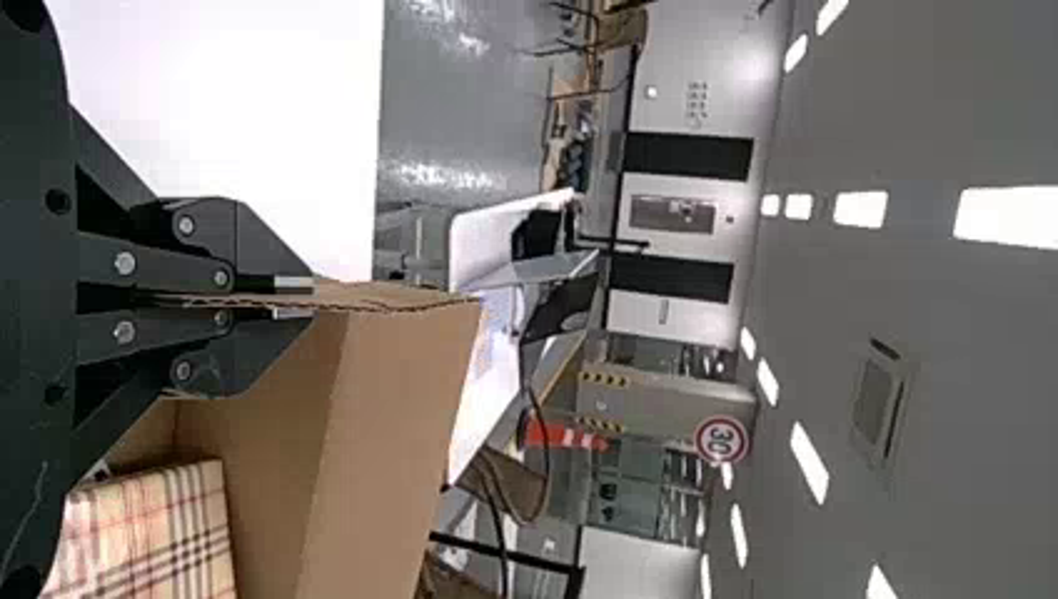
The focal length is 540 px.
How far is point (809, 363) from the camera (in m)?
5.49
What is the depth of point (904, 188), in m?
3.85
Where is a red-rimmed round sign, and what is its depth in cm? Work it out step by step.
Pixel: (722, 440)
Edge pixels: (694, 439), (747, 439)
Size in the image = 747 - 694 = 53 px
True size ≈ 46.5 cm
Depth = focal length * true size / size in the image = 540 * 46.5 / 53 = 473.8 cm
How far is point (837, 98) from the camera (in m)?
5.78
